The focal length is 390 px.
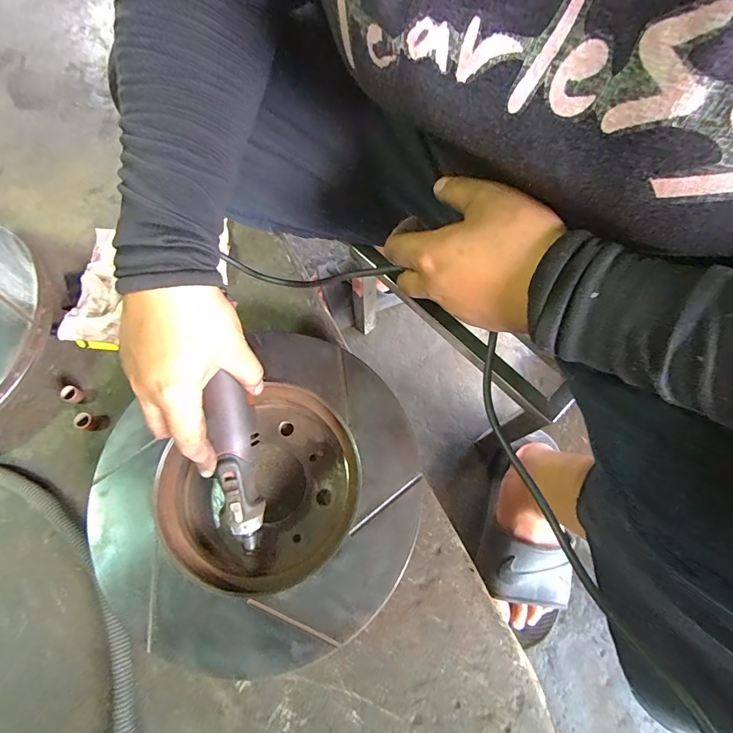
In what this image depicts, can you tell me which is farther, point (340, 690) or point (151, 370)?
point (340, 690)

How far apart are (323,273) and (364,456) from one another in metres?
0.426

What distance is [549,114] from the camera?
0.481 feet

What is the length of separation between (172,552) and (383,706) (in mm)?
195

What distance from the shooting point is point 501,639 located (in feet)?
1.024

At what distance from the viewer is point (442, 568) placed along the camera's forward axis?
1.069ft

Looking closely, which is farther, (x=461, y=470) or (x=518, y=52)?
(x=461, y=470)

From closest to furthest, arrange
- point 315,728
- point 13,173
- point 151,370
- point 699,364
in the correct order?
point 699,364 < point 151,370 < point 315,728 < point 13,173

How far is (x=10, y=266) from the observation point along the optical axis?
0.377 metres

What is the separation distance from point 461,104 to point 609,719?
0.673 meters

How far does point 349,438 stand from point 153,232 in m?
0.200

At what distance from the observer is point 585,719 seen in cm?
47.2

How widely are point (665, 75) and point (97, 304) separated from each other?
1.529 ft

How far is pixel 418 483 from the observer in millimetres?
309

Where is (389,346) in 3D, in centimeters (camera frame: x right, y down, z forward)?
(3.8, -3.3, 65.0)

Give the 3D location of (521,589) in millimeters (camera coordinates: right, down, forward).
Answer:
(188, 271, 474)

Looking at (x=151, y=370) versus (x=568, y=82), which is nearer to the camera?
(x=568, y=82)

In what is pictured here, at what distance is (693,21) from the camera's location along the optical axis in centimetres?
10.5

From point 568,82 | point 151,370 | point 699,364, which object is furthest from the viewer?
point 151,370

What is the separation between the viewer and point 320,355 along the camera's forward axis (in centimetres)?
35.1

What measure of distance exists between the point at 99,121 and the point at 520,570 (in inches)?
30.64

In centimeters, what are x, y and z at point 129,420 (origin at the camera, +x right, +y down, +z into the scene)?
(-19.7, 4.5, 32.5)

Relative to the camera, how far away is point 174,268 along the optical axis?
0.236 metres
